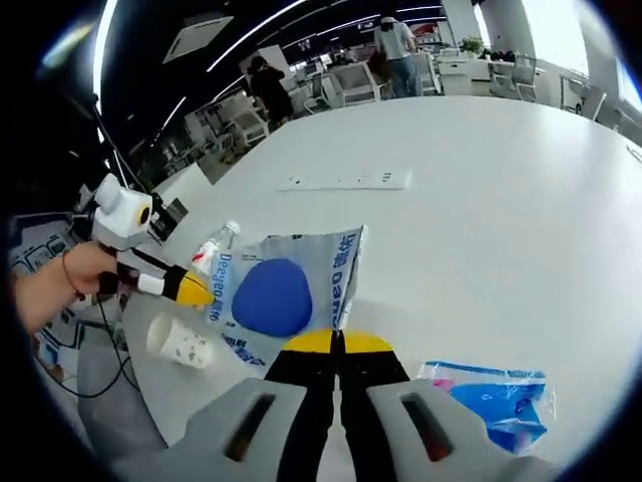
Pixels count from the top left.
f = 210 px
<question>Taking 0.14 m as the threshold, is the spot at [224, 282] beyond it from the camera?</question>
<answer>yes</answer>
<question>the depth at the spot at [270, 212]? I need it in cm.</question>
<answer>40.9 cm</answer>
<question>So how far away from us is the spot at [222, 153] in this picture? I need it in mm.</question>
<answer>4121 mm</answer>
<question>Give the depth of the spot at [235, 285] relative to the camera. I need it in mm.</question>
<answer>221 mm</answer>
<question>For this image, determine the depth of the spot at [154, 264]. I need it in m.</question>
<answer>0.185 m</answer>
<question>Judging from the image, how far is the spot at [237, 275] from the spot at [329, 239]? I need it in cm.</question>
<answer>13.0 cm</answer>
